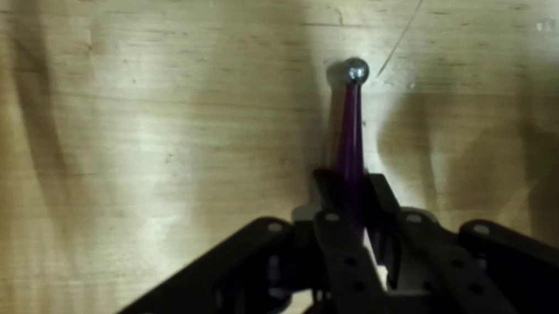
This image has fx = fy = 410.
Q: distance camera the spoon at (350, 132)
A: The depth is 16.1 centimetres.
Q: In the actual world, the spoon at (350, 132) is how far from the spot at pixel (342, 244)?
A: Estimated: 6.5 centimetres.
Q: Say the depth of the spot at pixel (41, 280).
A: Approximately 16.0 centimetres.
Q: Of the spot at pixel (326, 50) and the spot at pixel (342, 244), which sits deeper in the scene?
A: The spot at pixel (326, 50) sits farther back.
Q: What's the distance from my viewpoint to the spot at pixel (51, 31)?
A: I'd say 14.9 centimetres.
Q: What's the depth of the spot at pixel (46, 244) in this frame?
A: I'd estimate 15.8 centimetres.
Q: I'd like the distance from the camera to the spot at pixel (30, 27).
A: I'd say 14.8 centimetres.
